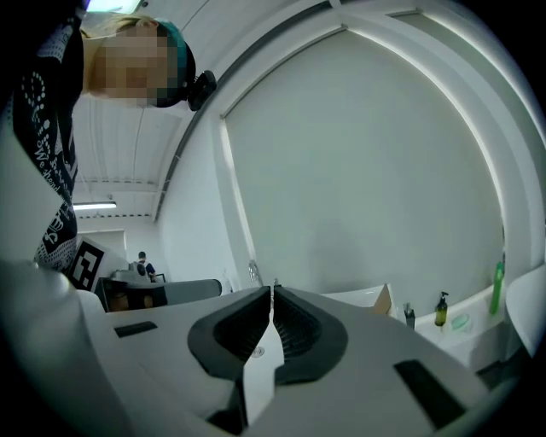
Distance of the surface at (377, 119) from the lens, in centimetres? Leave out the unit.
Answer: 42.7
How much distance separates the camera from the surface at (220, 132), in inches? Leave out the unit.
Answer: 43.4
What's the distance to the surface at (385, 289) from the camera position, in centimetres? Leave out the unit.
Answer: 33.3
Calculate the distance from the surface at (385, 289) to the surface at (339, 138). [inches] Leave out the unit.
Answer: 27.5
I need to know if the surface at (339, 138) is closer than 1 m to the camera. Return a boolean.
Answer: True
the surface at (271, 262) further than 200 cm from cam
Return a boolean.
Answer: False
